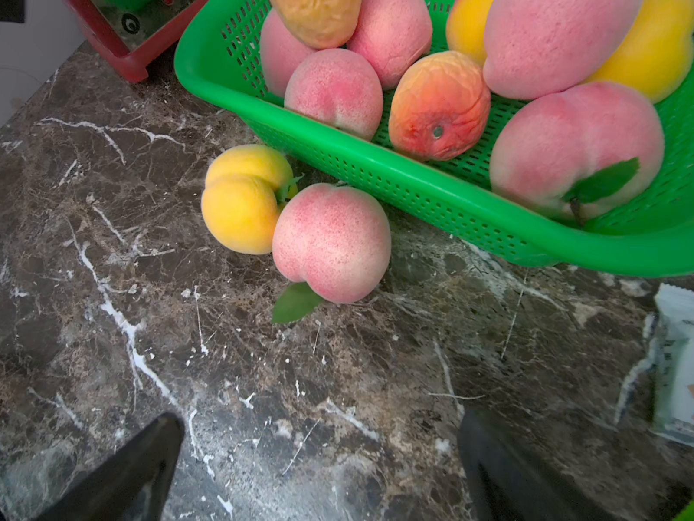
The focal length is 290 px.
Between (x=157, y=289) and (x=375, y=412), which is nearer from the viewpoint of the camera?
(x=375, y=412)

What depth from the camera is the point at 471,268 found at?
233 millimetres

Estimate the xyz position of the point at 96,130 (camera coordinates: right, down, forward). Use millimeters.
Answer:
(-351, -170, 377)

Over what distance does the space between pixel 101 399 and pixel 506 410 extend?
1.063ft

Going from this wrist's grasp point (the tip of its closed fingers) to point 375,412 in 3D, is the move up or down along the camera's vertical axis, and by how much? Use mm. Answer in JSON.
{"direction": "down", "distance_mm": 49}

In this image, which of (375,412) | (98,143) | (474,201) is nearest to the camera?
(474,201)

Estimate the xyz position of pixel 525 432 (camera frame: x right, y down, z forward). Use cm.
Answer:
(11.0, 10.0, 19.3)

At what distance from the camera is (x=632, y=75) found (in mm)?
205

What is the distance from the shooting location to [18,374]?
0.865 ft

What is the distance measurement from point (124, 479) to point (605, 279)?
277mm

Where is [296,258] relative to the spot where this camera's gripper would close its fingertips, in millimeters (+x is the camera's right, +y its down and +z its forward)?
(-25, -51, 89)

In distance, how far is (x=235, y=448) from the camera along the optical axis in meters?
0.212

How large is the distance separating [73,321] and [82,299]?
2.2 cm

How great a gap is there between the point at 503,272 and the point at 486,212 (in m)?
0.104

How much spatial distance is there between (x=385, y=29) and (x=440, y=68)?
0.214 feet

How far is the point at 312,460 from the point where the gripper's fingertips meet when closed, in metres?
0.135

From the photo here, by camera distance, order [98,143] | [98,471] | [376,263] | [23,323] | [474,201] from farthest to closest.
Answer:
[98,143], [23,323], [376,263], [474,201], [98,471]

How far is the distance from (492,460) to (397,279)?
0.160 metres

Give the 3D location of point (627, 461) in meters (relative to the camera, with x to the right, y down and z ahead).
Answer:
(0.159, 0.107, 0.181)

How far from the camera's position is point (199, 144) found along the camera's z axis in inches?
13.07

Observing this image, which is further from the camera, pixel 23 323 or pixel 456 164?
pixel 23 323

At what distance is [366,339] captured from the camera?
0.226m

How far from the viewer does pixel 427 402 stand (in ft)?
0.674

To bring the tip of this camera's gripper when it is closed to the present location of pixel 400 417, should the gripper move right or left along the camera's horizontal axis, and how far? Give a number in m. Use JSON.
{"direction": "right", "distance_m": 0.043}

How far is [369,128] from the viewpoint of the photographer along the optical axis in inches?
9.59

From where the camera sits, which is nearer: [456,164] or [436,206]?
[436,206]

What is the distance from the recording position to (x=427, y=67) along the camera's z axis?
21.0cm
